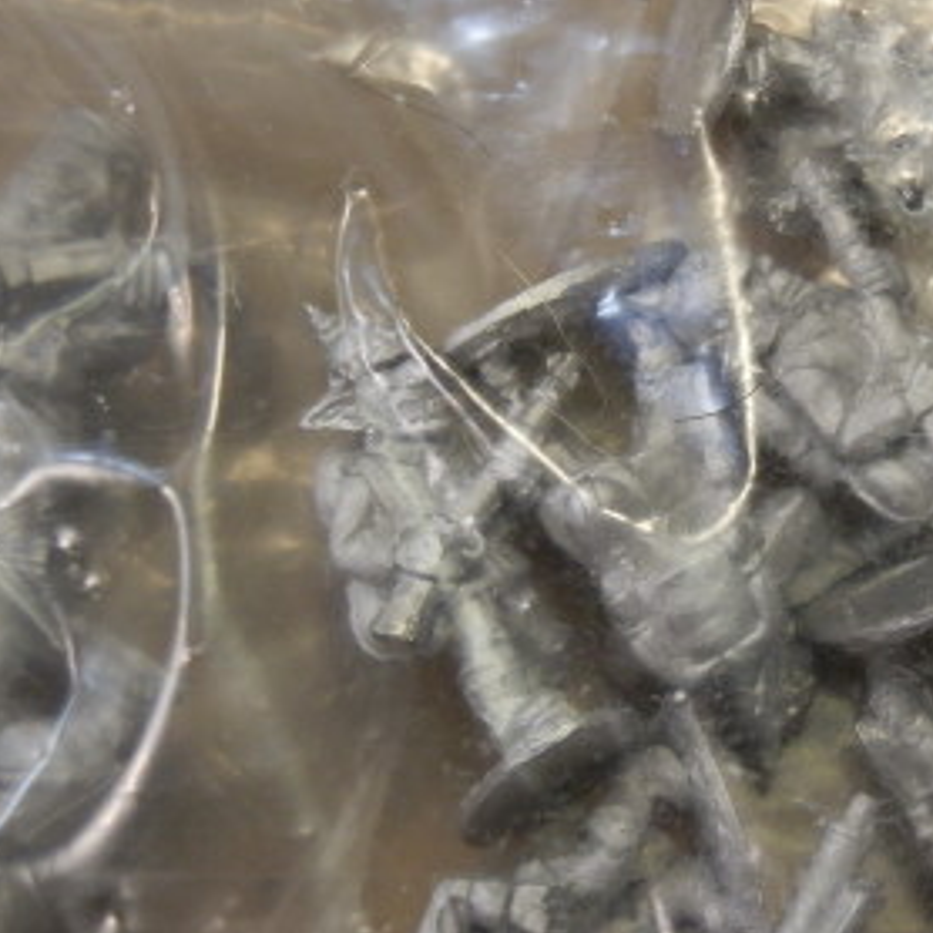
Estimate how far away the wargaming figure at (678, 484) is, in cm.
19.4
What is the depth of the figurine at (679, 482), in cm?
19.4
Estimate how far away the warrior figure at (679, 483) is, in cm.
19.4
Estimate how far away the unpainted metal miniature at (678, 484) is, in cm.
19.4
